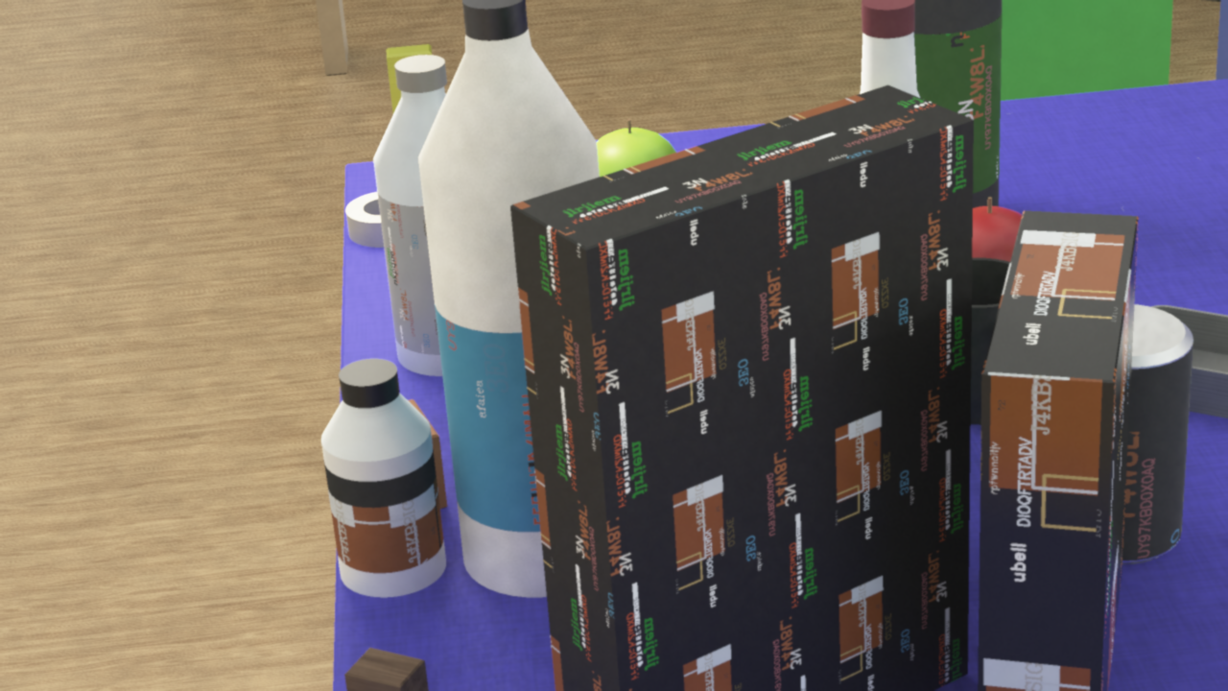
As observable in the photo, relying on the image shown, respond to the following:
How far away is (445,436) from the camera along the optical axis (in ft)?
4.34

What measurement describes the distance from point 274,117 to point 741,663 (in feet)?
11.65

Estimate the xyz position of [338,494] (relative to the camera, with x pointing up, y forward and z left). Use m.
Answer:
(-0.077, 1.154, 0.143)

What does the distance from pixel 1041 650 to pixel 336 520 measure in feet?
1.26

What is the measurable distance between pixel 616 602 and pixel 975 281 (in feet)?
1.53

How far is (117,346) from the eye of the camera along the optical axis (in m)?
3.55

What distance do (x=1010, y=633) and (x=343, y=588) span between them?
37.7 centimetres

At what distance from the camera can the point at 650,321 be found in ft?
2.91

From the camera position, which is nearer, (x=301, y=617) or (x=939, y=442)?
(x=939, y=442)

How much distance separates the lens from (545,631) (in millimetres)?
1135

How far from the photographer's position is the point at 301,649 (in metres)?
2.77

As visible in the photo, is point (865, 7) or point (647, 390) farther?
point (865, 7)

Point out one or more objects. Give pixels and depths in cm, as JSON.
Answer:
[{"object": "box", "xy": [1056, 454], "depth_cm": 93.3}]

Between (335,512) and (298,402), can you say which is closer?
(335,512)

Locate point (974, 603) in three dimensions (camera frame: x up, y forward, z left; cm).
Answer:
(-13.1, 113.3, -18.3)

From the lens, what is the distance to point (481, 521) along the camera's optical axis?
3.789 ft

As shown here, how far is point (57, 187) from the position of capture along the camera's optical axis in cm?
416.1

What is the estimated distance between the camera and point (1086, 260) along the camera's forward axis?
101.3 centimetres
